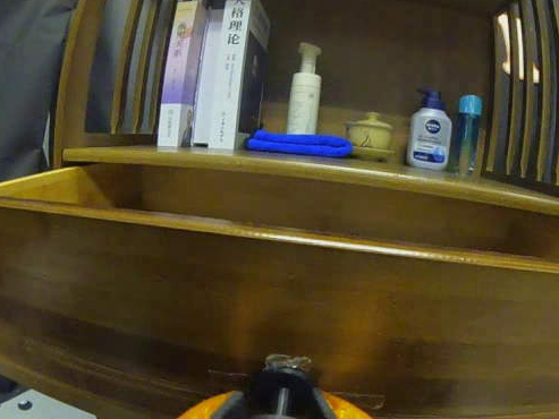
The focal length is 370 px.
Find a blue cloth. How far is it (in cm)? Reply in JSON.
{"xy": [295, 144], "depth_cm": 46.2}
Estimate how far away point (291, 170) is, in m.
0.297
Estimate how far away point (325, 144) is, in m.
0.466
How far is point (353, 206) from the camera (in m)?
0.376
